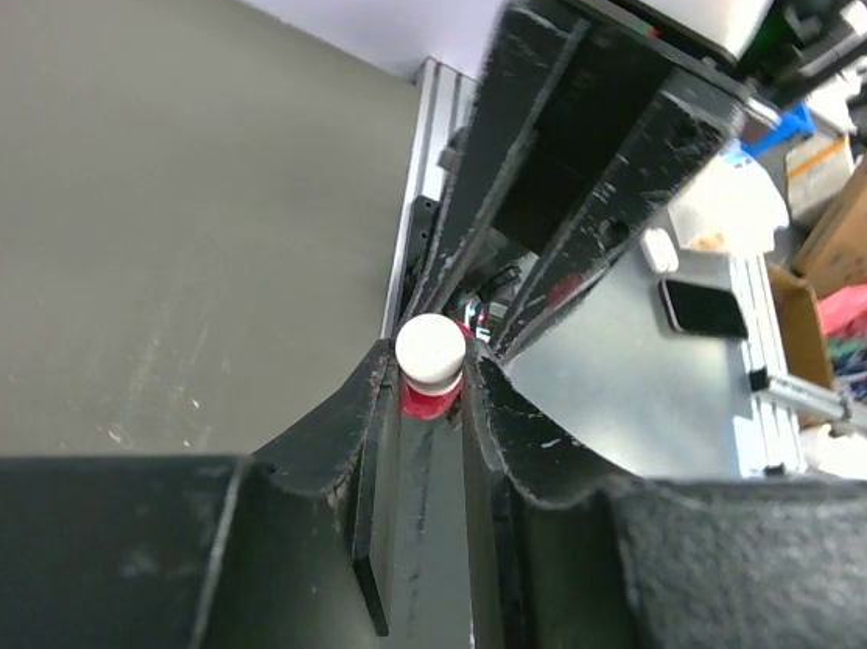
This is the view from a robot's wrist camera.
distance camera to the small white cap at (430,346): 0.129 meters.
estimated width of the small white cap at (430,346): 0.014 meters.
